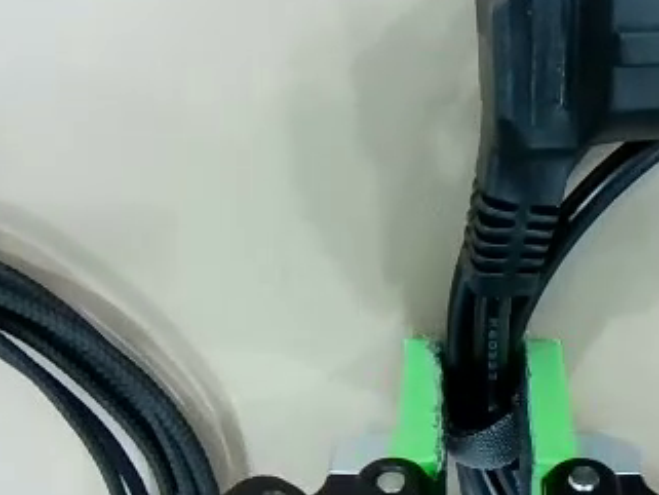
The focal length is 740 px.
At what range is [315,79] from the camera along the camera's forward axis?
0.14m

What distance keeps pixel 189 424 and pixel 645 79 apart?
0.13 meters

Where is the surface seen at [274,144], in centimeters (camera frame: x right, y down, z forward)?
(-1.1, -2.0, 14.4)

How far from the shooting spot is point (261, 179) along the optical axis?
0.15m

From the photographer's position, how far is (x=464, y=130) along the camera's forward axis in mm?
138

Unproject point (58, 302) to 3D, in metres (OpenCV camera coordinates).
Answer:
(-0.059, 0.012, 0.155)

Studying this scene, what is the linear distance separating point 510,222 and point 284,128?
0.160 ft

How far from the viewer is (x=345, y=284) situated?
15.3 cm

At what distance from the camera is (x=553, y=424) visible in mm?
115

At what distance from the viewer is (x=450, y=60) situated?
5.24 inches

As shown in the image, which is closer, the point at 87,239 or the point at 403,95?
the point at 403,95

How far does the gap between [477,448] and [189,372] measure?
67mm

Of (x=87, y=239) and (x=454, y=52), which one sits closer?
(x=454, y=52)

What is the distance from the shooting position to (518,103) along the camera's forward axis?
10.7 cm

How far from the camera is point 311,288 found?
15.5 cm

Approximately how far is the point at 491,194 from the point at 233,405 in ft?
0.28

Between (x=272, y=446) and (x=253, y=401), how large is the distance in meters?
0.01

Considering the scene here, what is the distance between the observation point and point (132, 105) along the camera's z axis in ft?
0.47

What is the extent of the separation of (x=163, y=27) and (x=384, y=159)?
5.0 cm

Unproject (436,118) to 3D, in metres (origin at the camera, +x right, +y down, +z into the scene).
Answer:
(0.020, -0.024, 0.138)

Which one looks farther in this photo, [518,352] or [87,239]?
[87,239]
